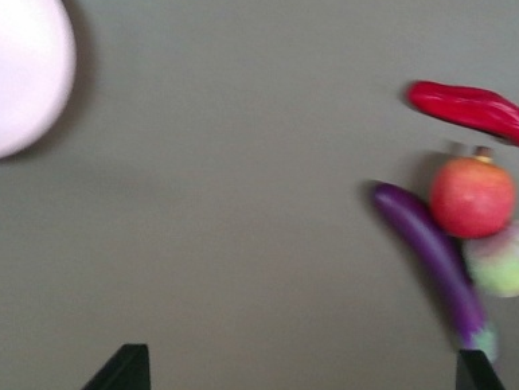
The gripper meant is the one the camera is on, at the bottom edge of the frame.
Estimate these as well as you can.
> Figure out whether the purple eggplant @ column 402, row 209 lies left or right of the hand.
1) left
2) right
2)
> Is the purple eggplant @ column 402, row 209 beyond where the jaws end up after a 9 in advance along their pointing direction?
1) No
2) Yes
2)
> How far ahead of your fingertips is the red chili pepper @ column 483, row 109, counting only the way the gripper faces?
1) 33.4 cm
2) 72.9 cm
1)
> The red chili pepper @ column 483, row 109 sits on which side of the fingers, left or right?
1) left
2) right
2)
